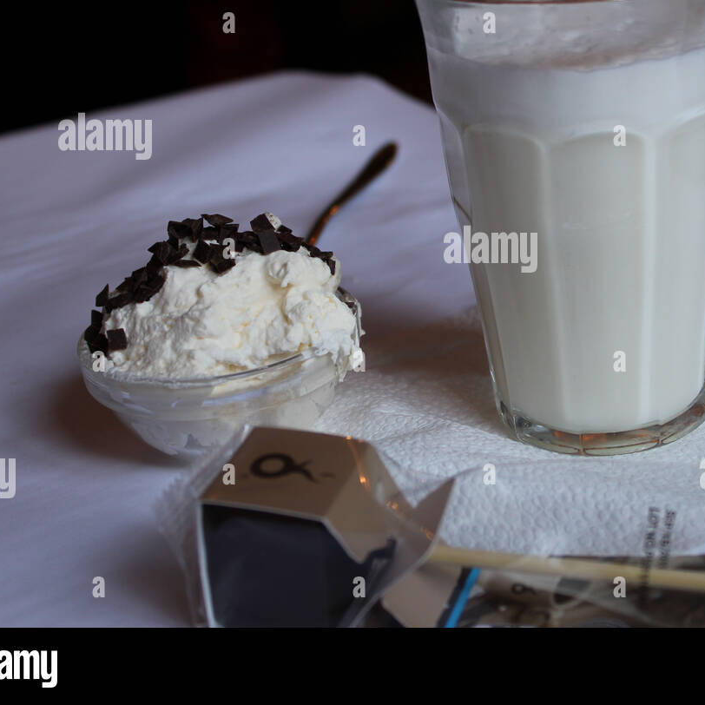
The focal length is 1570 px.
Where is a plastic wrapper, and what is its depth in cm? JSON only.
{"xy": [625, 569], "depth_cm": 35.4}
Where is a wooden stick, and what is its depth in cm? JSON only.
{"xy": [632, 574], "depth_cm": 35.3}
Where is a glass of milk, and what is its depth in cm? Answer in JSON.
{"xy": [592, 170], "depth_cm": 39.7}
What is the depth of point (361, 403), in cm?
45.0
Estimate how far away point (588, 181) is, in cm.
39.8
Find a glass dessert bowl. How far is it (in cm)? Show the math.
Location: (223, 397)
Endpoints: (99, 401), (359, 367)
Size in the image = sqrt((359 - 99)**2 + (401 - 367)**2) = 262 px
Real size ~ 6.9 cm
Depth = focal length * real size / size in the image = 1570 * 6.9 / 262 = 41.3 cm
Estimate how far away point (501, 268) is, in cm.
42.0
